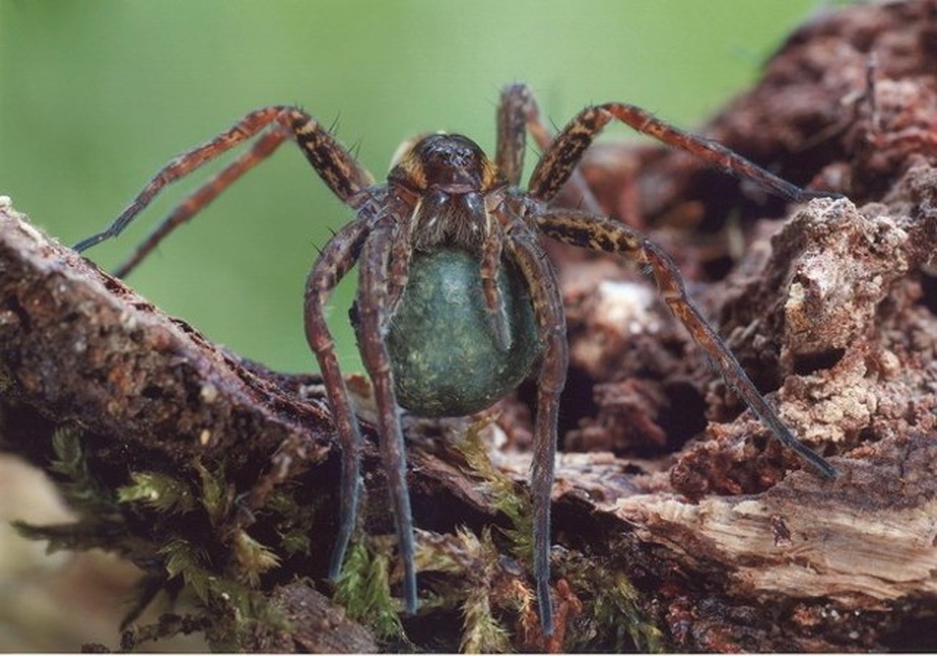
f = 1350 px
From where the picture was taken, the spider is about 7.6 cm away.
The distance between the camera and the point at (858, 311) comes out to 7.4 cm.
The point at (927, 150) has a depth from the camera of 8.9 cm.
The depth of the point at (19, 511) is 7.2 cm.
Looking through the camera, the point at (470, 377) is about 7.3 cm away.
